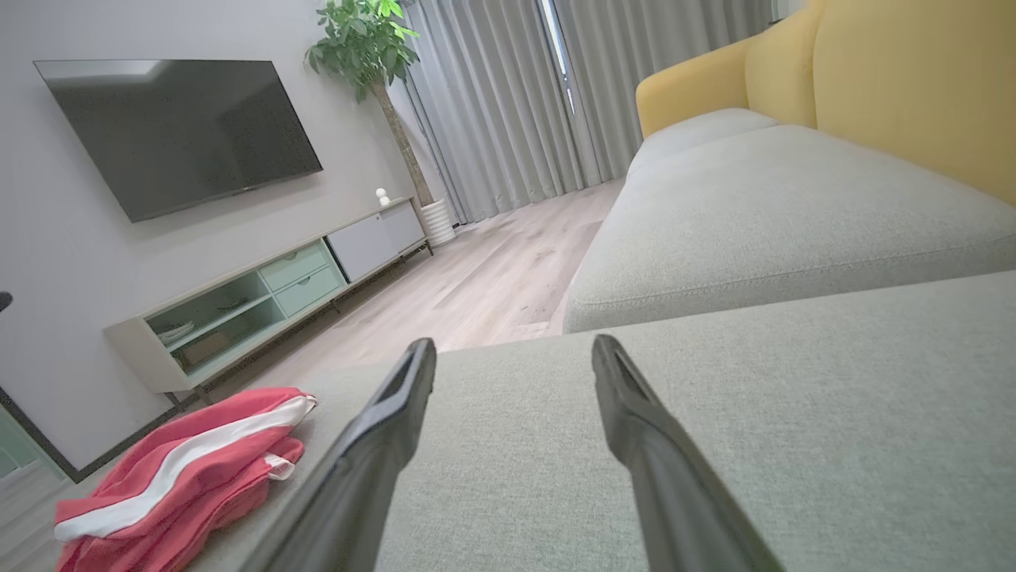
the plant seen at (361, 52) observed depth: 2832 mm
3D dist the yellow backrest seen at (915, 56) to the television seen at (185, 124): 2753 mm
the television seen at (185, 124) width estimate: 744 mm
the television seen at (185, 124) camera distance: 1946 mm
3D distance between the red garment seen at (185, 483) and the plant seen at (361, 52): 3380 mm
